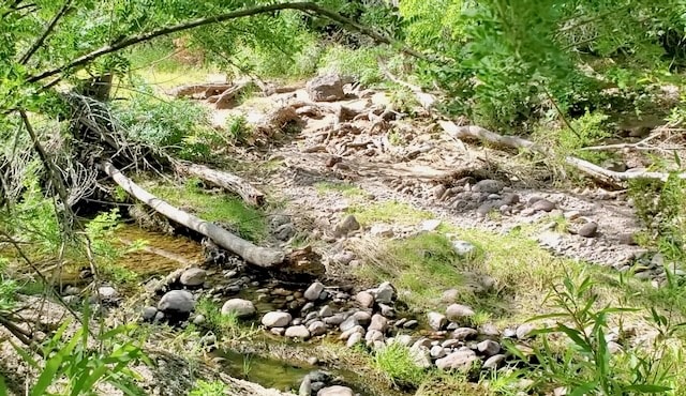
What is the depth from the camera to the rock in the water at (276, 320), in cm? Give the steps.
Edge pixels: (260, 320), (292, 319)
Actual size across the view ≈ 17.8 cm
Apparent size = √((292 − 260)² + (320 − 319)²) = 32 px
Focal length ≈ 750 px
Distance from the camera = focal length × actual size / apparent size = 750 × 17.8 / 32 = 417.2 cm
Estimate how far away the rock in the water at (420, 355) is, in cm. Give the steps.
Edge pixels: (423, 345), (423, 368)
Actual size across the view ≈ 11.5 cm
Apparent size = 368 − 345 = 23 px
Distance from the camera = focal length × actual size / apparent size = 750 × 11.5 / 23 = 375.0 cm
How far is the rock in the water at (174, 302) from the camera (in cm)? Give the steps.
Edge pixels: (158, 302), (195, 302)
Actual size across the view ≈ 21.6 cm
Apparent size = 195 − 158 = 37 px
Distance from the camera = focal length × actual size / apparent size = 750 × 21.6 / 37 = 437.8 cm
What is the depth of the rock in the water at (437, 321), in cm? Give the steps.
Edge pixels: (427, 320), (448, 320)
Actual size across the view ≈ 11.6 cm
Apparent size = 448 − 427 = 21 px
Distance from the camera = focal length × actual size / apparent size = 750 × 11.6 / 21 = 414.3 cm
